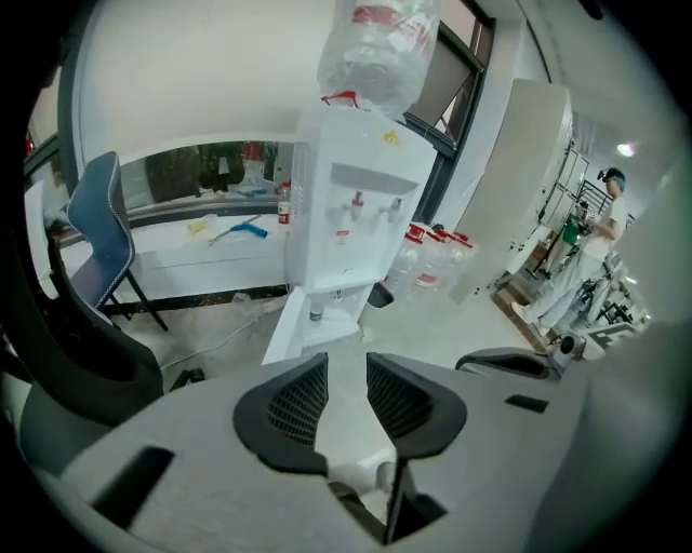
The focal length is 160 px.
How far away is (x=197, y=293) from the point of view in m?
0.66

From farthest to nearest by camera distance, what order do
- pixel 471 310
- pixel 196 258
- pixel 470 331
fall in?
pixel 471 310
pixel 470 331
pixel 196 258

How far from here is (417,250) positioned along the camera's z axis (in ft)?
2.65

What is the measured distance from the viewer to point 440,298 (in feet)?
3.89

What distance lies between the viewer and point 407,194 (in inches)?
15.19

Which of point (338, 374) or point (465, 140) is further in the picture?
point (465, 140)

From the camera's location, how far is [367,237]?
17.70 inches

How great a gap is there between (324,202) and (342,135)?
5.04 inches

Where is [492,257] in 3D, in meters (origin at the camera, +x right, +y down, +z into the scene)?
(1.057, -0.120, 0.933)

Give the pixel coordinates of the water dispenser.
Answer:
(351, 205)

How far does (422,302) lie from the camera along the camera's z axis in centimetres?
110.3

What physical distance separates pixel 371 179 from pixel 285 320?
379 mm

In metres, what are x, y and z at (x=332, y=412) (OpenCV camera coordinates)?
(-0.050, 0.554, 0.540)

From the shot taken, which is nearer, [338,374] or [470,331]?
[338,374]

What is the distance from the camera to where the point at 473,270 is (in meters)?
1.08

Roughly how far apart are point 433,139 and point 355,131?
3.797 ft

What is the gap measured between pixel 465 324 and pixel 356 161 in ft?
4.30

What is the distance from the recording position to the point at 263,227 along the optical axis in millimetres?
701
